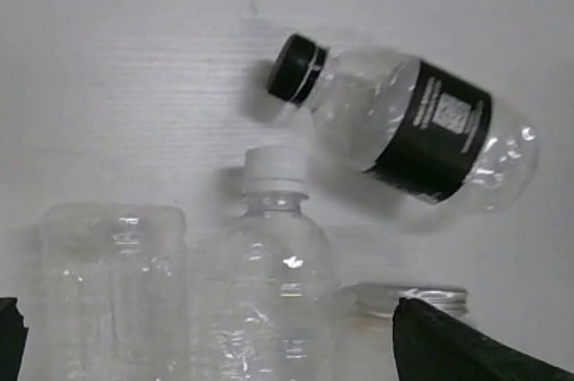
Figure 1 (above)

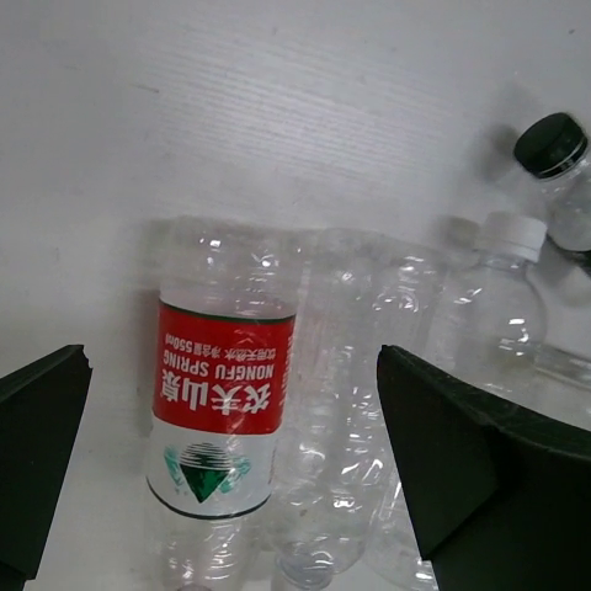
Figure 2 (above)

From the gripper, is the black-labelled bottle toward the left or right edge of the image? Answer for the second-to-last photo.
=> right
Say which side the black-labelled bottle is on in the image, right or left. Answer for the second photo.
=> right
